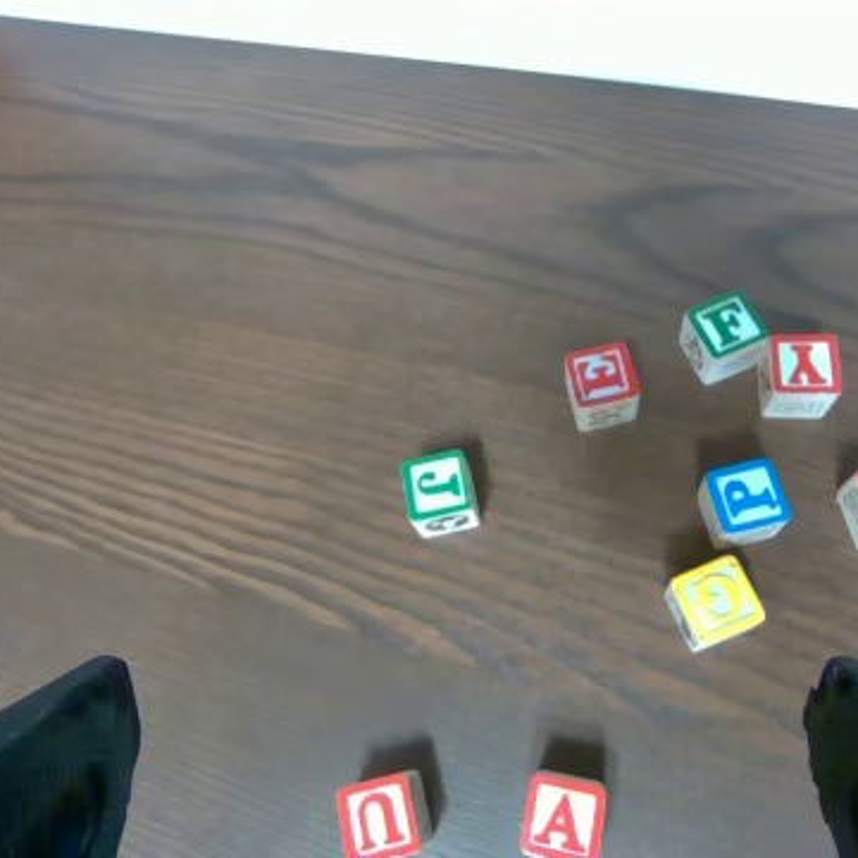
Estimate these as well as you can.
Question: For my lab report, what is the width of the yellow-topped cube at pixel <711, 597>?
Answer: ~3.4 cm.

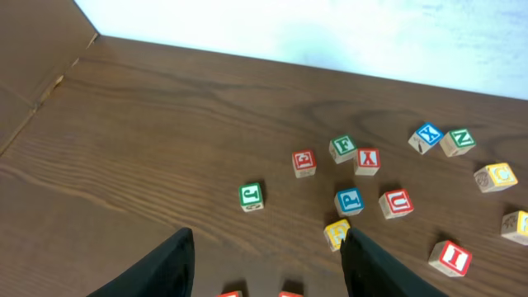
Question: For my lab report, what is the width of the green-lettered cube at pixel <250, 193>?
Answer: ~3.0 cm.

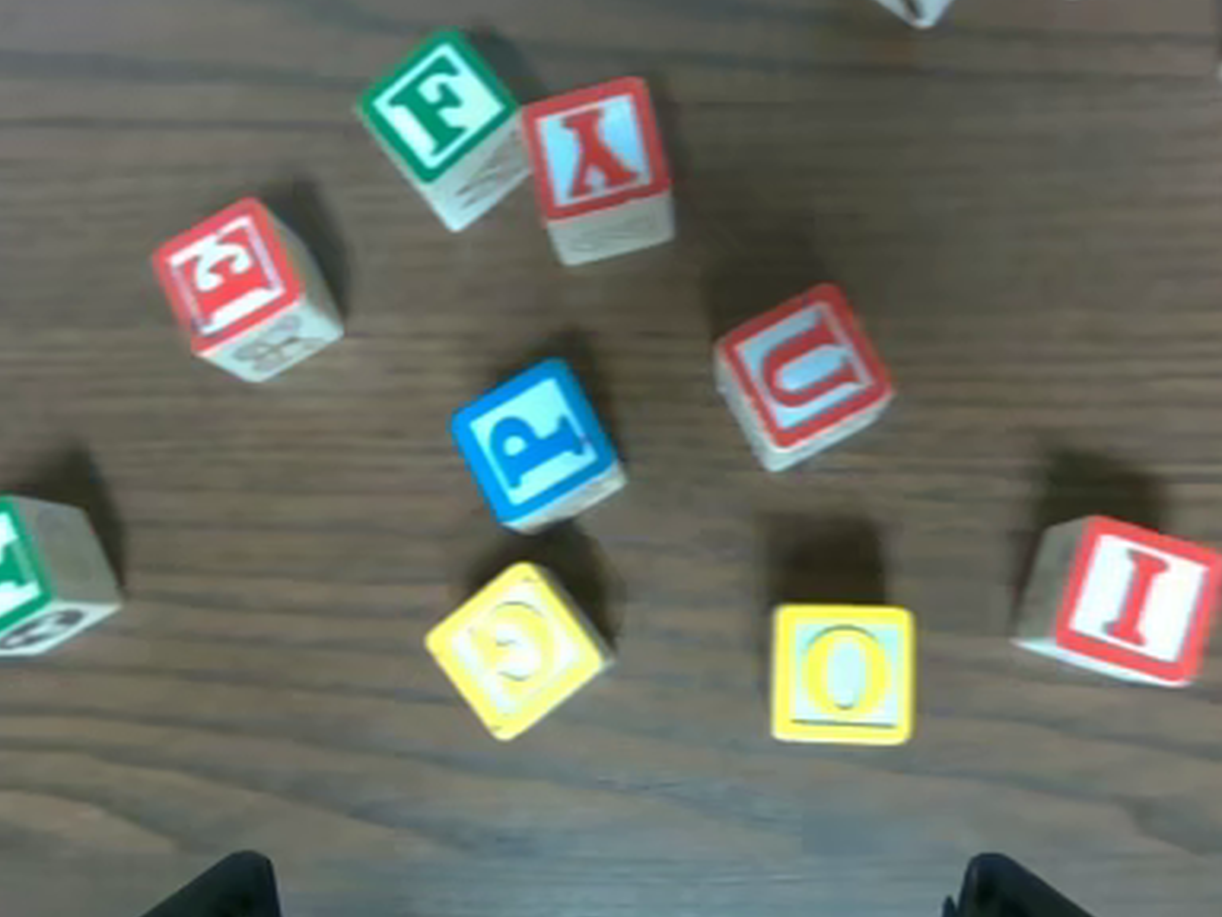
Question: For my lab report, what is the width of the yellow-faced cube at pixel <841, 692>?
Answer: ~2.9 cm.

